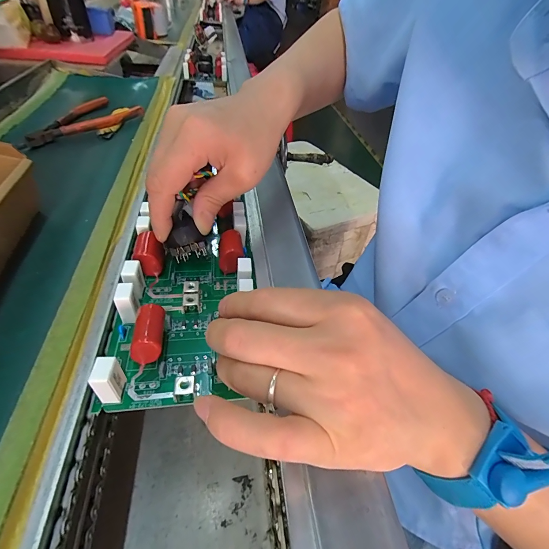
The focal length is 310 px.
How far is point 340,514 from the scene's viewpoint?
0.13m

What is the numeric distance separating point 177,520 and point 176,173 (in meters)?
0.23

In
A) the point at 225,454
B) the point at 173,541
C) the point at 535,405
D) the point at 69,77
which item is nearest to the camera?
the point at 535,405

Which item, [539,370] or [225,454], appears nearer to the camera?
[539,370]

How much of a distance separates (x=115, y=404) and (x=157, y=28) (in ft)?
3.50

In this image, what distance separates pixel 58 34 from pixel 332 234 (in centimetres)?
69.8

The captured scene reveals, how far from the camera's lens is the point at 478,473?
0.14 meters

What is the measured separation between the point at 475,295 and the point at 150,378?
19.9 centimetres

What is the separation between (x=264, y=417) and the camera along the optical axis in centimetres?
11.3

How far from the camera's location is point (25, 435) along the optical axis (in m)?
0.14

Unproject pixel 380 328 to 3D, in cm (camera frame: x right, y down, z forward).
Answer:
(4.5, 2.3, 13.1)

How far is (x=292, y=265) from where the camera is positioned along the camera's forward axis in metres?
0.23

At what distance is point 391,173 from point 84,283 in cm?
22.5

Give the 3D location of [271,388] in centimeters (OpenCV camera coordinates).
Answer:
(-0.1, 4.6, 12.6)

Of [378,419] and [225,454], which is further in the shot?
[225,454]

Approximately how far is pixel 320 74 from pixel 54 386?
1.014 feet

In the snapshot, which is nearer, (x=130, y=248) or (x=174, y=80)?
(x=130, y=248)

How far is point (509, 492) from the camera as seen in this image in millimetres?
136

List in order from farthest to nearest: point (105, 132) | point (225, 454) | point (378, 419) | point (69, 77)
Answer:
1. point (69, 77)
2. point (105, 132)
3. point (225, 454)
4. point (378, 419)

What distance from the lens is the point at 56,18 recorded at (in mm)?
610

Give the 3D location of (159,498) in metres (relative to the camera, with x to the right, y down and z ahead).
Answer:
(-0.082, 0.159, 0.220)

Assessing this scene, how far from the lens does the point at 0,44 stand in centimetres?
56.0

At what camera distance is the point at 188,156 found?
0.622 ft
